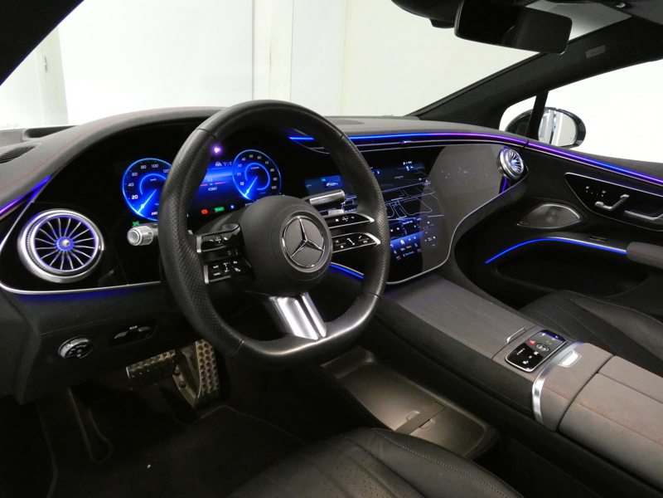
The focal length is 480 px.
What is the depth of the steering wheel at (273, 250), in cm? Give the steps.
Edge pixels: (273, 100), (273, 368)
True span: about 37.2 cm
Apparent span = 368 - 100 = 268 px
Distance from the camera = focal length * true span / apparent span = 480 * 37.2 / 268 = 66.6 cm
